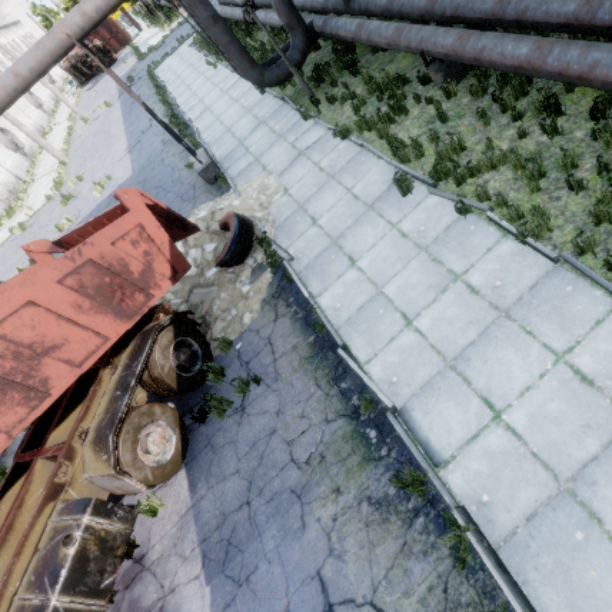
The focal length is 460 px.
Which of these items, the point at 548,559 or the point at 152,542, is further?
the point at 152,542

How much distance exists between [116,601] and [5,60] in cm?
6786

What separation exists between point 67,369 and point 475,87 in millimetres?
8668

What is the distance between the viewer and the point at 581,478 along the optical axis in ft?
14.5

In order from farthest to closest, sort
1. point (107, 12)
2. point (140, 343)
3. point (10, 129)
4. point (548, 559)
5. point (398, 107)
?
point (10, 129), point (107, 12), point (398, 107), point (140, 343), point (548, 559)

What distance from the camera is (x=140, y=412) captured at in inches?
309

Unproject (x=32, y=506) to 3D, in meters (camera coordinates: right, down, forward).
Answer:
(-3.99, 2.94, 7.58)

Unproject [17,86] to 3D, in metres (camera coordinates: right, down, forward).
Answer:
(-7.00, -5.45, 11.90)

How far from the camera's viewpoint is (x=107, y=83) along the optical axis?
1782 inches

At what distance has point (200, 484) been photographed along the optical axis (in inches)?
307

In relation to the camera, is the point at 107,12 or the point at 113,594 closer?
the point at 113,594

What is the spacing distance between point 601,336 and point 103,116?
38024mm

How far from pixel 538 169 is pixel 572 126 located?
3.90 feet

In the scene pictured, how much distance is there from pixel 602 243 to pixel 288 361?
5.17 meters

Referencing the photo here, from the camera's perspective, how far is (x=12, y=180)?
1373 inches

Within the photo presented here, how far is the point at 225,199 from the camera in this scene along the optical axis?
1335cm

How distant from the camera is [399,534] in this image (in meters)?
5.32

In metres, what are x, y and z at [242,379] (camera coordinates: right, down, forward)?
(-1.04, 1.24, 8.20)

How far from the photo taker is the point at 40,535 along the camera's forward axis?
6987mm

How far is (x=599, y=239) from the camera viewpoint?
542 cm

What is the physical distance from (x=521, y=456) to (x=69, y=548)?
5.69 m

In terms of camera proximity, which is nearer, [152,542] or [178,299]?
[152,542]

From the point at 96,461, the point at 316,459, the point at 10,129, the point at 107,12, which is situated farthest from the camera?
the point at 10,129
